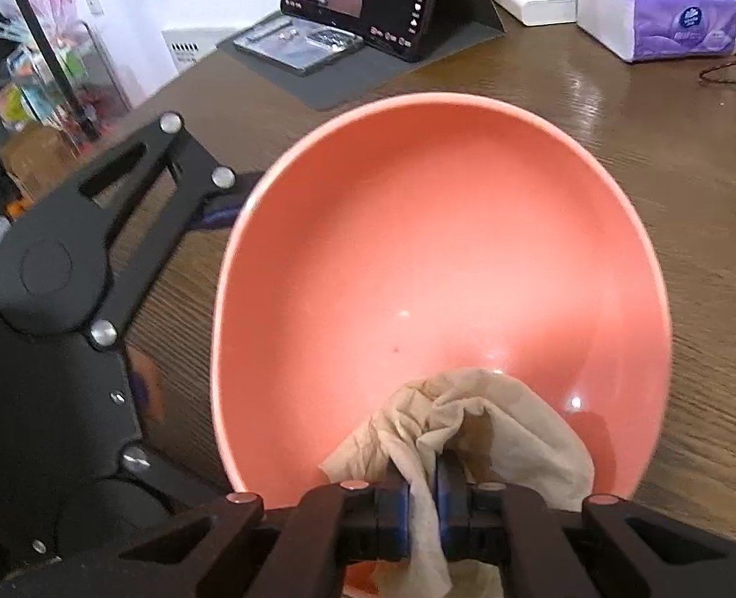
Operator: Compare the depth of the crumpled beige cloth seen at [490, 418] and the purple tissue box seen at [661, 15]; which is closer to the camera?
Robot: The crumpled beige cloth.
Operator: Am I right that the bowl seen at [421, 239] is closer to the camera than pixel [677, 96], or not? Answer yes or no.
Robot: Yes.
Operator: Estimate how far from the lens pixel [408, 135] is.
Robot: About 14.8 centimeters.
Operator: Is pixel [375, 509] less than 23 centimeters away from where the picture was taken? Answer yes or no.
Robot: Yes.
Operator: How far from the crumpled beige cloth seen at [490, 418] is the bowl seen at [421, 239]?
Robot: About 7.0 centimeters.
